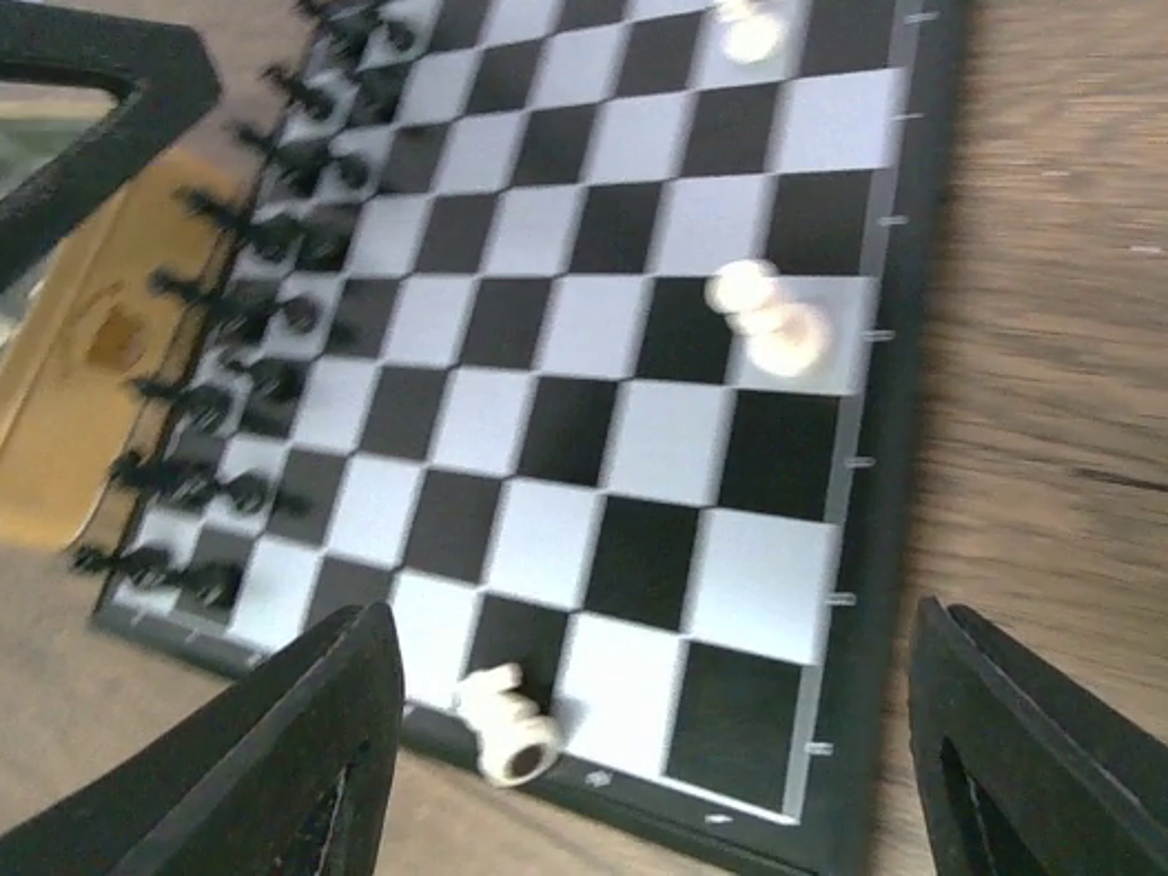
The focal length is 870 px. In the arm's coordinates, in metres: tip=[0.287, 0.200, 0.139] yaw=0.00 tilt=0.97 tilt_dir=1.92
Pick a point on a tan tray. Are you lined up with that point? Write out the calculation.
Tan tray: at (25, 477)
Going straight down, the gripper lands at: (882, 704)
Offset right in the image ≈ -0.319 m
Offset up in the image ≈ 0.085 m
Image right, in the arm's axes = (cos(yaw), sin(yaw)) = (cos(0.00), sin(0.00)) = (1.000, 0.000)
Image up, in the arm's axes = (-sin(yaw), cos(yaw)) = (0.000, 1.000)
Move = offset right × image right + offset up × image up = -0.319 × (1.000, 0.000) + 0.085 × (0.000, 1.000) = (-0.319, 0.085) m
Goal = tip + move = (0.287, 0.200) + (-0.319, 0.085) = (-0.032, 0.285) m
Distance to move = √((-0.319)² + 0.085²) = 0.330 m
Lined up (within 0.02 m)? 0.330 ≥ 0.02, so no
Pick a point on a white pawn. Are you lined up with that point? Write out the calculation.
White pawn: at (517, 737)
Going straight down, the gripper lands at: (882, 704)
Offset right in the image ≈ -0.084 m
Offset up in the image ≈ -0.007 m
Image right, in the arm's axes = (cos(yaw), sin(yaw)) = (cos(0.00), sin(0.00)) = (1.000, 0.000)
Image up, in the arm's axes = (-sin(yaw), cos(yaw)) = (0.000, 1.000)
Move = offset right × image right + offset up × image up = -0.084 × (1.000, 0.000) + (-0.007) × (0.000, 1.000) = (-0.084, -0.007) m
Goal = tip + move = (0.287, 0.200) + (-0.084, -0.007) = (0.203, 0.193) m
Distance to move = √((-0.084)² + (-0.007)²) = 0.084 m
Lined up (within 0.02 m)? 0.084 ≥ 0.02, so no
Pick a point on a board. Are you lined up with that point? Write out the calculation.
Board: at (533, 453)
Going straight down, the gripper lands at: (882, 704)
Offset right in the image ≈ -0.091 m
Offset up in the image ≈ 0.068 m
Image right, in the arm's axes = (cos(yaw), sin(yaw)) = (cos(0.00), sin(0.00)) = (1.000, 0.000)
Image up, in the arm's axes = (-sin(yaw), cos(yaw)) = (0.000, 1.000)
Move = offset right × image right + offset up × image up = -0.091 × (1.000, 0.000) + 0.068 × (0.000, 1.000) = (-0.091, 0.068) m
Goal = tip + move = (0.287, 0.200) + (-0.091, 0.068) = (0.196, 0.268) m
Distance to move = √((-0.091)² + 0.068²) = 0.114 m
Lined up (within 0.02 m)? 0.114 ≥ 0.02, so no
